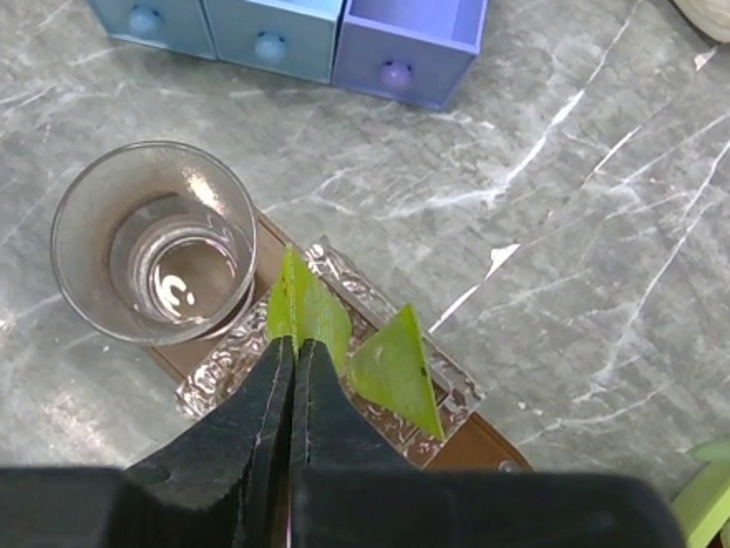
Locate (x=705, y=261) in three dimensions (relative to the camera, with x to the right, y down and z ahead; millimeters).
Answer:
(213, -8, 422)

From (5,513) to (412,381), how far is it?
0.652 ft

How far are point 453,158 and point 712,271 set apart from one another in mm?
177

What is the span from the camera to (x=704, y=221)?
42.7 cm

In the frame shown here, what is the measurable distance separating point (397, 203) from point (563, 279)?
112 mm

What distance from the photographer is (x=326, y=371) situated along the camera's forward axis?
0.12 meters

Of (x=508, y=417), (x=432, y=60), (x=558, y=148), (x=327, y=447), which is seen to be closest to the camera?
(x=327, y=447)

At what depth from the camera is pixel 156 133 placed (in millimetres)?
400

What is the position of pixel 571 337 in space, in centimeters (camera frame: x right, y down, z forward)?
(12.5, 3.9, 40.5)

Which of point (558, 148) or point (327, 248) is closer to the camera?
point (327, 248)

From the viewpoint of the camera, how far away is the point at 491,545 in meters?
0.03

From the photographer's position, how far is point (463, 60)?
0.36m

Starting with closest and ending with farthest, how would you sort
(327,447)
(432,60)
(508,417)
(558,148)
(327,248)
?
(327,447), (327,248), (432,60), (508,417), (558,148)

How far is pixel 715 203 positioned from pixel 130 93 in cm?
37.9

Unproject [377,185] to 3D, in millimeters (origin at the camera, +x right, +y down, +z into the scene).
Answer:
(7, -55, 409)

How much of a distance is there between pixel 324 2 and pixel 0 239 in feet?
0.82

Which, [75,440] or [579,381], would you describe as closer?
[75,440]

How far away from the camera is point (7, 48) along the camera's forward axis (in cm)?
40.0

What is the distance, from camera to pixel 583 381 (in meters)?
0.40

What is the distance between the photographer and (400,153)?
414 mm

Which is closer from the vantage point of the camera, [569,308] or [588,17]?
[569,308]

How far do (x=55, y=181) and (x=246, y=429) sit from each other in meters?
0.35

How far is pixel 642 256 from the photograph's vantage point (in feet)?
1.37
